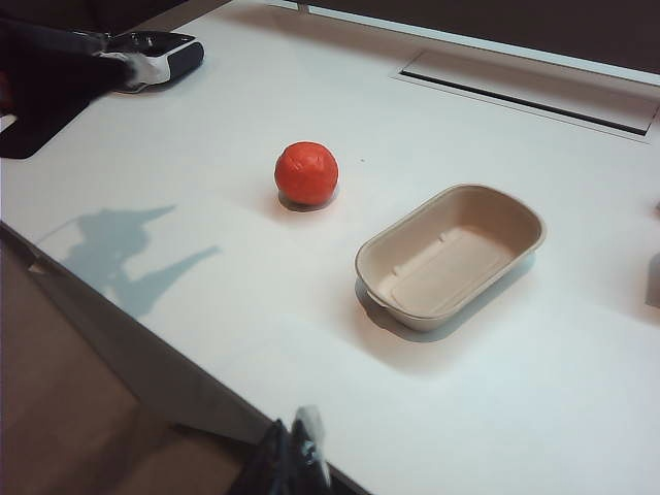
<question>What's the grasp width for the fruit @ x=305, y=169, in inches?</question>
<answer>2.8 inches</answer>
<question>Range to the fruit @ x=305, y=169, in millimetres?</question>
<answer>525 millimetres</answer>
